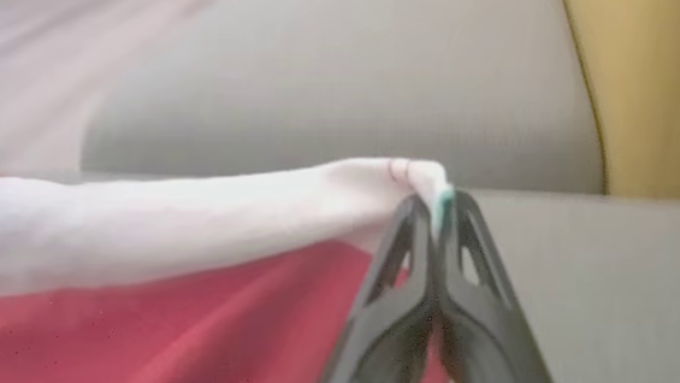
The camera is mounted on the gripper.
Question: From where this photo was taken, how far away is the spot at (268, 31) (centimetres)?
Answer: 75.3 centimetres

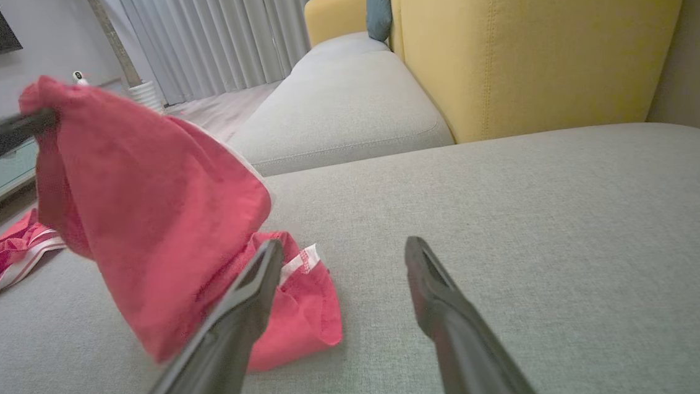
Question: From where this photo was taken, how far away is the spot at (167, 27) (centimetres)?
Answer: 348.0 centimetres

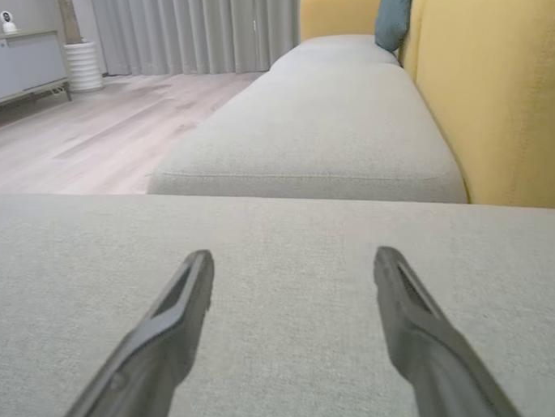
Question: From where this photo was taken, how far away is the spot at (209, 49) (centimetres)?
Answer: 385.3 centimetres

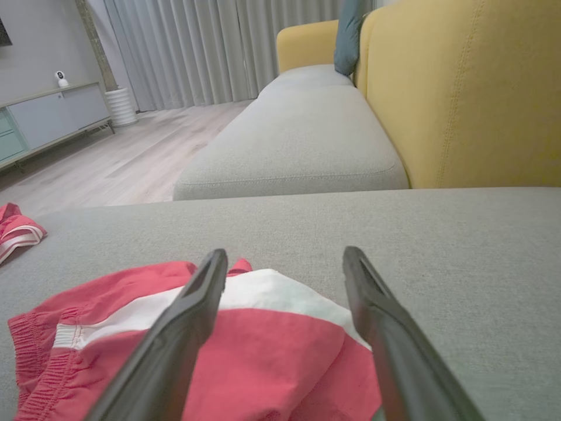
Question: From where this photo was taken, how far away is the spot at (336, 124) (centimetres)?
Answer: 86.1 centimetres

